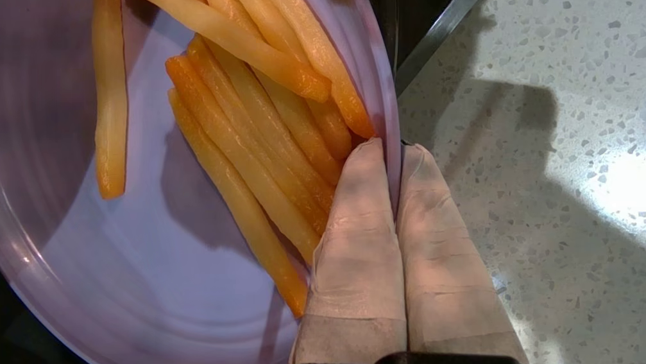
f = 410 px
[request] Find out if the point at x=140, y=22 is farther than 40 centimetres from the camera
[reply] No
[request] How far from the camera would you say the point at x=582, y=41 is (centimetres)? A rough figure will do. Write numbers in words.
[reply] Fifteen centimetres
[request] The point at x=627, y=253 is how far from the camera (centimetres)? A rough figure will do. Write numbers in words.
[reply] Sixteen centimetres
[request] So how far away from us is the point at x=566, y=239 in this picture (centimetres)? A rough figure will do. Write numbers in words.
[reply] Seventeen centimetres
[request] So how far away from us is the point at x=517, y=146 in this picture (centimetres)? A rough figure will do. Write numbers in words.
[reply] Seventeen centimetres
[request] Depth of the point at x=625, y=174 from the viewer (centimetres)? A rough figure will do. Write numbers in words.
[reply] Sixteen centimetres
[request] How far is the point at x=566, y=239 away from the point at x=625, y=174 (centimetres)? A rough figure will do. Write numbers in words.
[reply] Four centimetres
